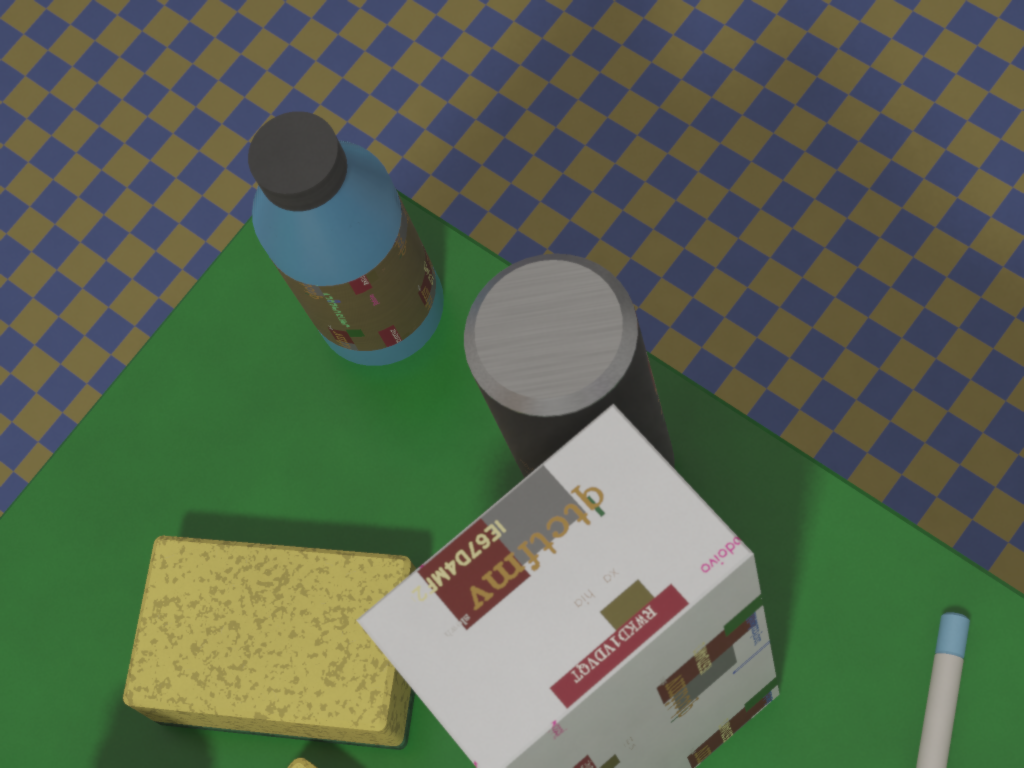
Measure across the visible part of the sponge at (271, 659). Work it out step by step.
Real size: about 6.6 cm
Edges: (264, 735), (284, 546)
Size in the image = sqrt((284 - 264)^2 + (735 - 546)^2) = 190 px
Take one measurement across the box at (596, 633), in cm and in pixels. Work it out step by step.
Real size: about 9.0 cm
Edges: (461, 747), (726, 525)
Size in the image = sqrt((726 - 461)^2 + (747 - 525)^2) = 346 px
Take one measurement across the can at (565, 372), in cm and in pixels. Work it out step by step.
Real size: about 5.1 cm
Edges: (483, 395), (645, 351)
Size in the image = sqrt((645 - 483)^2 + (395 - 351)^2) = 168 px
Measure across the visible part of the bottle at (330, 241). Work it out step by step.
Real size: about 4.8 cm
Edges: (278, 268), (403, 206)
Size in the image = sqrt((403 - 278)^2 + (268 - 206)^2) = 140 px
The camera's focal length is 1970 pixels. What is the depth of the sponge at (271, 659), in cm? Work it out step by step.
Distance from the camera = focal length * real size / size in the image = 1970 * 6.6 / 190 = 68.4 cm
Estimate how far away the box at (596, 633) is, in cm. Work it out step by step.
Distance from the camera = focal length * real size / size in the image = 1970 * 9.0 / 346 = 51.2 cm
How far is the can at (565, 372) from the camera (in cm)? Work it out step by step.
Distance from the camera = focal length * real size / size in the image = 1970 * 5.1 / 168 = 59.8 cm
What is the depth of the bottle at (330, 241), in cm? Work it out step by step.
Distance from the camera = focal length * real size / size in the image = 1970 * 4.8 / 140 = 67.5 cm
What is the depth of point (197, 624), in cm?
68.0
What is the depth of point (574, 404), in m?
0.584
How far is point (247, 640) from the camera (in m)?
0.675
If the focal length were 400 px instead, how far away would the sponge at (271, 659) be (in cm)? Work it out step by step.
Distance from the camera = focal length * real size / size in the image = 400 * 6.6 / 190 = 13.9 cm
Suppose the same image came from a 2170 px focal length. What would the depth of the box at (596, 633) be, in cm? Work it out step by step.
Distance from the camera = focal length * real size / size in the image = 2170 * 9.0 / 346 = 56.4 cm
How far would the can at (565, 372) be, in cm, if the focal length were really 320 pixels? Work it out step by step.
Distance from the camera = focal length * real size / size in the image = 320 * 5.1 / 168 = 9.7 cm
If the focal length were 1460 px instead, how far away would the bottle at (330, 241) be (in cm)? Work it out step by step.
Distance from the camera = focal length * real size / size in the image = 1460 * 4.8 / 140 = 50.1 cm
